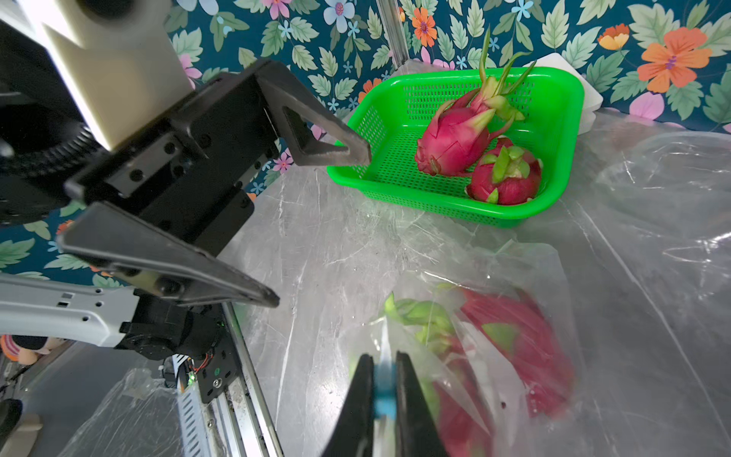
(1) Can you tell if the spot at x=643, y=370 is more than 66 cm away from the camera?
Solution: nope
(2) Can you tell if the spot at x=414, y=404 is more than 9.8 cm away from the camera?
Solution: nope
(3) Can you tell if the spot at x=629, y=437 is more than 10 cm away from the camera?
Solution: yep
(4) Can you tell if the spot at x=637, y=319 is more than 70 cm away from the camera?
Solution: nope
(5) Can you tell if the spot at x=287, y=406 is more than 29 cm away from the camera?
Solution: yep
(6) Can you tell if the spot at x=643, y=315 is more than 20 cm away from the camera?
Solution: yep
